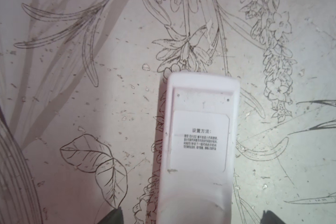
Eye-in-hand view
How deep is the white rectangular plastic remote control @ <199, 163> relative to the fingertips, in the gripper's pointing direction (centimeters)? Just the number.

3.3

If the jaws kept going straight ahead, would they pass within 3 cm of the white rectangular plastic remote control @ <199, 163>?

Yep.

